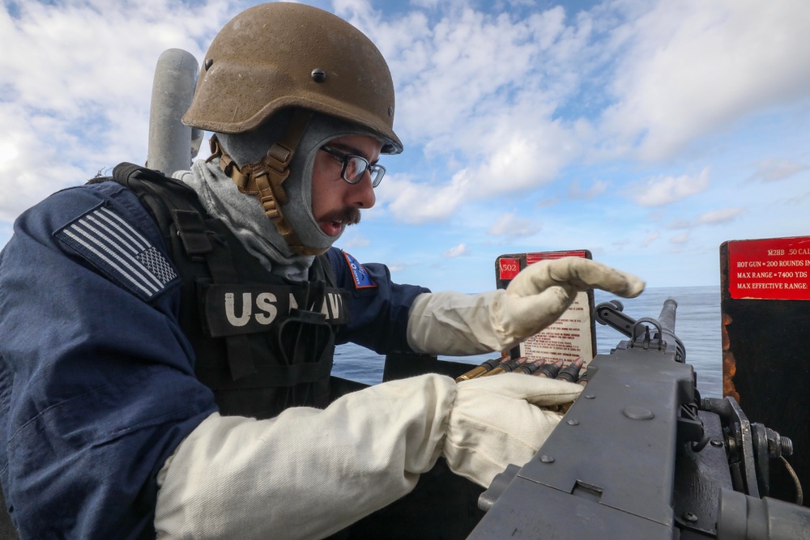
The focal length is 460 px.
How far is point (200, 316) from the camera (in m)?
0.544
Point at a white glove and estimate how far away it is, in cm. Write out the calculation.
Location: (509, 307)
Edges: (407, 338), (637, 278)
Apparent size = √((637 - 407)² + (338 - 278)²) = 238 px
Physical size ≈ 40.5 cm
Distance = focal length · physical size / apparent size = 460 · 40.5 / 238 = 78.3 cm
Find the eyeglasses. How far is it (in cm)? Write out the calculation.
Location: (356, 167)
Edges: (321, 149), (381, 179)
Apparent size = √((381 - 321)² + (179 - 149)²) = 67 px
Physical size ≈ 9.8 cm
Distance = focal length · physical size / apparent size = 460 · 9.8 / 67 = 67.3 cm
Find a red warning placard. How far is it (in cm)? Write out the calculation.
Location: (553, 255)
Edges: (526, 258), (586, 252)
Apparent size = √((586 - 526)² + (258 - 252)²) = 60 px
Physical size ≈ 12.7 cm
Distance = focal length · physical size / apparent size = 460 · 12.7 / 60 = 97.4 cm
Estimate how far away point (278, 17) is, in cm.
65.8
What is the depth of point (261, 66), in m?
0.639
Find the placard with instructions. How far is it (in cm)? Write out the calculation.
Location: (565, 327)
Edges: (521, 253), (585, 365)
Apparent size = √((585 - 521)² + (365 - 253)²) = 129 px
Physical size ≈ 27.6 cm
Distance = focal length · physical size / apparent size = 460 · 27.6 / 129 = 98.4 cm
